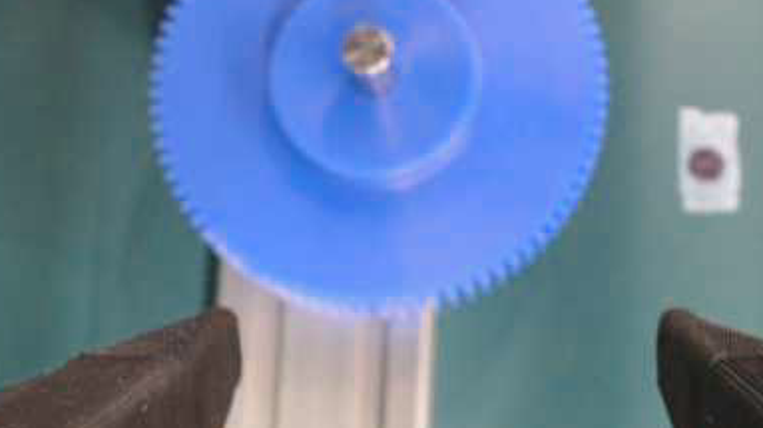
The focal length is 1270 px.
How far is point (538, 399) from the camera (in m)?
0.365
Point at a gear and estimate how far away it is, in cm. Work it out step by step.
Pixel: (379, 106)
Endpoints: (154, 97), (606, 97)
Apparent size = 606 - 154 = 452 px
Actual size ≈ 12.0 cm
Depth = focal length × actual size / apparent size = 1270 × 12.0 / 452 = 33.7 cm
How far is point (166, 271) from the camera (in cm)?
37.7
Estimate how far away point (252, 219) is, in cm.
33.3
